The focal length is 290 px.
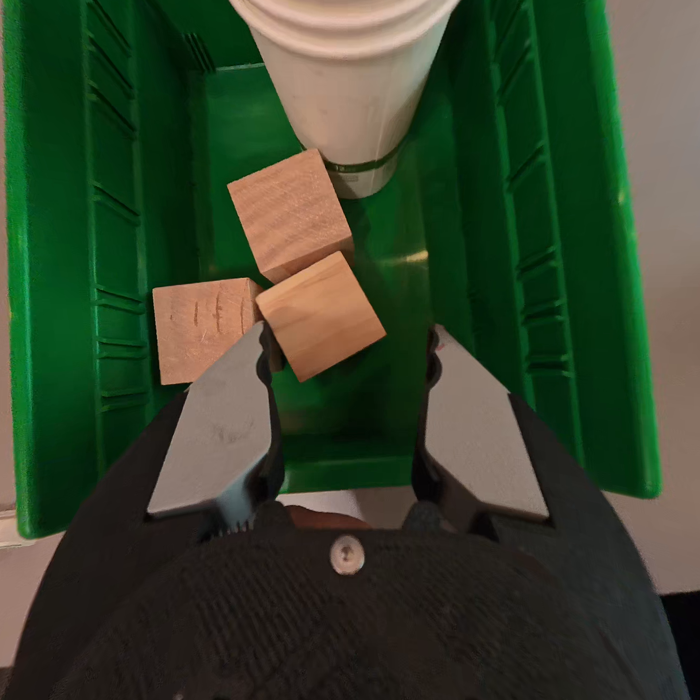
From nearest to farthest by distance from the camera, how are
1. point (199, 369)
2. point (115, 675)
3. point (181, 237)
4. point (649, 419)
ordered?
point (115, 675), point (649, 419), point (199, 369), point (181, 237)

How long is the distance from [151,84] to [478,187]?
0.655 feet

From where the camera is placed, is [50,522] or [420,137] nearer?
[50,522]

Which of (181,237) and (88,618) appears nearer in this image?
(88,618)

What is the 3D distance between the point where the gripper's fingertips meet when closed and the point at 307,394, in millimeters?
70

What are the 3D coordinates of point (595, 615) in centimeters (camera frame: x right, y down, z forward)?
(3.9, 4.2, 4.6)

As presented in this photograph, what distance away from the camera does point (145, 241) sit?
0.510ft

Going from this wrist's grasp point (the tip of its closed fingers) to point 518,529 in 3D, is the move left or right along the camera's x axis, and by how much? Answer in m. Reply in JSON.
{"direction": "right", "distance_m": 0.033}

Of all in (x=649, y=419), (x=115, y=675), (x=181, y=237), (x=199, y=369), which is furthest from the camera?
(x=181, y=237)

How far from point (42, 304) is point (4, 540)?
204mm

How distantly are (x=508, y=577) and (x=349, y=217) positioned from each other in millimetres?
202

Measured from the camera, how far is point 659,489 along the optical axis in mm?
95

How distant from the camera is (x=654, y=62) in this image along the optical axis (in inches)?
8.04

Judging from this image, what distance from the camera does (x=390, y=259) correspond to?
20.0 cm

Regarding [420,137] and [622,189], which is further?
[420,137]

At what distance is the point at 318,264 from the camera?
147 mm

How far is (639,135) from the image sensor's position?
20.2 cm

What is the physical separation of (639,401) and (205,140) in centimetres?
27.8

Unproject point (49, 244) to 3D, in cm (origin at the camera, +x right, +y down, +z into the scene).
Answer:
(-11.4, -4.0, 11.2)

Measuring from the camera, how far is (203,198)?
204mm

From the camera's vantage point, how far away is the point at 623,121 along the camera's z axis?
20.3cm

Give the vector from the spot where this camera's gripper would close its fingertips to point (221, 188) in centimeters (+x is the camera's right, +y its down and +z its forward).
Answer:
(-8.9, -9.8, 5.1)

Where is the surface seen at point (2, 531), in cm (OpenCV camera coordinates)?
(-23.3, 12.2, 19.7)

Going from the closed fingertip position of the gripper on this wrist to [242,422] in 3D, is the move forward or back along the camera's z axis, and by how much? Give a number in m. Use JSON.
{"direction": "back", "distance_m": 0.073}

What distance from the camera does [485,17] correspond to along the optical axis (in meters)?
0.16

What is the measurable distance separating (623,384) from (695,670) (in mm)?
384

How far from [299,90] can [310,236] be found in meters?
0.06
